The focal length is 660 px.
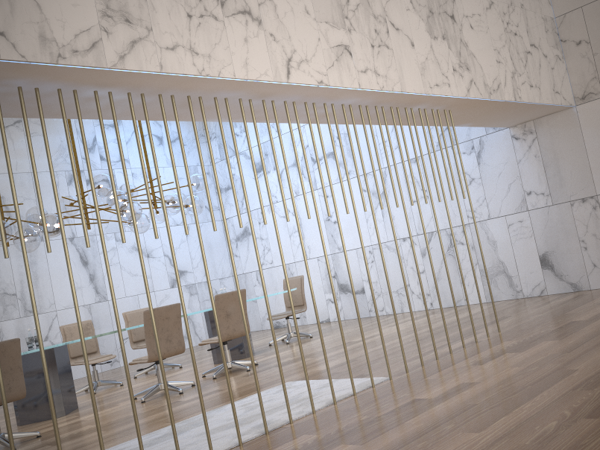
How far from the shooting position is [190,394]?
283 inches

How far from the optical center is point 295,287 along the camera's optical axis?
981 cm

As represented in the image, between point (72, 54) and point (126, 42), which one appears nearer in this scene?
point (72, 54)

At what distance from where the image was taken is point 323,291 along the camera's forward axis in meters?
12.6

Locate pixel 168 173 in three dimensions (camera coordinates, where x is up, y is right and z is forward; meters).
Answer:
(1.07, -2.74, 13.84)

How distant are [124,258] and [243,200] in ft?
9.03

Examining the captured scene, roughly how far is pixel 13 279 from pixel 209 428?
7428mm

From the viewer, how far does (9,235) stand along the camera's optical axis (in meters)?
7.24

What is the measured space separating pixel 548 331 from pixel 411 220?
4.79 metres

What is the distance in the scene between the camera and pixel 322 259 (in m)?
12.5

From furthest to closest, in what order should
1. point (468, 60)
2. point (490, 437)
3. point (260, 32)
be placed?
point (468, 60), point (260, 32), point (490, 437)

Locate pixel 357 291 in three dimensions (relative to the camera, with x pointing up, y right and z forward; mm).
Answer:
(-1214, 1045, 12011)

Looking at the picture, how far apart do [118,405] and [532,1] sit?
721cm

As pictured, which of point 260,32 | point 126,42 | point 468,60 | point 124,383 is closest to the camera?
point 126,42

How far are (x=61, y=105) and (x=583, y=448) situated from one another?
3423 millimetres

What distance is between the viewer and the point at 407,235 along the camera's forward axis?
11.1m

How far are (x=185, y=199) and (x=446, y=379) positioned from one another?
490 cm

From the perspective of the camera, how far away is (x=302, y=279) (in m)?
10.7

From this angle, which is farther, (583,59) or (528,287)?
(528,287)

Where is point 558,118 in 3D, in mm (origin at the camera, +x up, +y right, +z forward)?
(1473, 3589, 9115)

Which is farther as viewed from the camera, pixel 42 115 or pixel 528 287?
pixel 528 287

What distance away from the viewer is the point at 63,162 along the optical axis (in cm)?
1229

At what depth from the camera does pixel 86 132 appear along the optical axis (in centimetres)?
1272
